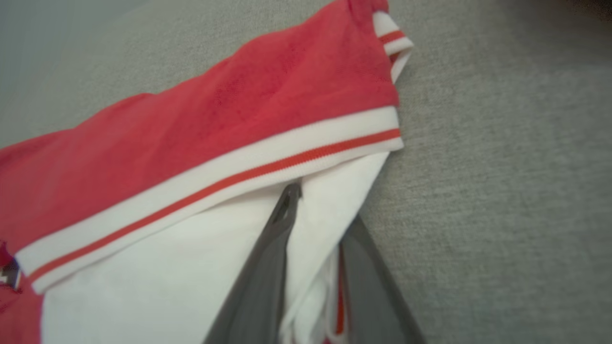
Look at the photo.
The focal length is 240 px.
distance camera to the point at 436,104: 3.8 inches
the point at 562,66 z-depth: 3.4 inches
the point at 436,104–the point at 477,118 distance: 0.6 inches
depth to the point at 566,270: 2.6 inches
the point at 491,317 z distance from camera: 2.6 inches
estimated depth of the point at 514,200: 3.0 inches
